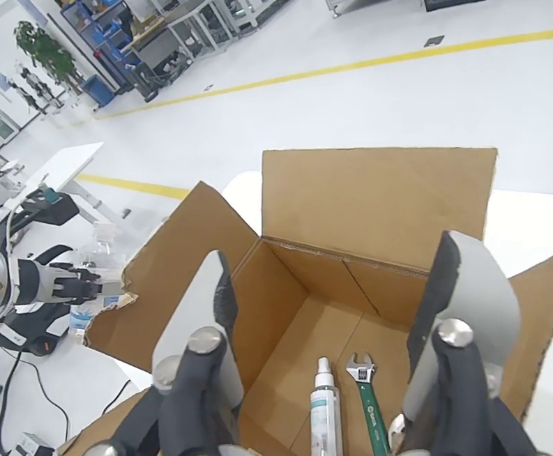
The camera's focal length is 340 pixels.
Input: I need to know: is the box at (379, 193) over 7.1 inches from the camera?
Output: yes
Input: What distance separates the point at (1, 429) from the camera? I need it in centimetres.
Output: Roughly 196.4 centimetres.
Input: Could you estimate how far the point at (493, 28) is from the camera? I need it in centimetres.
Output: Roughly 210.4 centimetres from the viewpoint.
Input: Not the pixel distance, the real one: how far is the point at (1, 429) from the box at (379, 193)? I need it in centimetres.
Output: 263.3 centimetres
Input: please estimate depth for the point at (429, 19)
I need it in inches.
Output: Depth: 104.1 inches.
